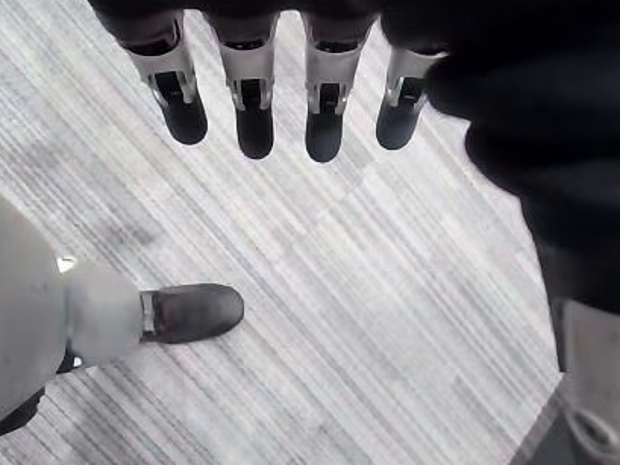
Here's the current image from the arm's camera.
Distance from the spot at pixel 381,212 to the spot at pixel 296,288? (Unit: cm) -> Approximately 17.3 centimetres.
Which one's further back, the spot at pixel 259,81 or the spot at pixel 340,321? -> The spot at pixel 340,321.
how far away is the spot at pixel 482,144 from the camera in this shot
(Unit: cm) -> Approximately 7.2 centimetres.
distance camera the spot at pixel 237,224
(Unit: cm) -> Approximately 58.7 centimetres.
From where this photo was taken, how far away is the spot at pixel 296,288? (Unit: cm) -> Approximately 59.6 centimetres.
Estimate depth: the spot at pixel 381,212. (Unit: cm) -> Approximately 66.8 centimetres.
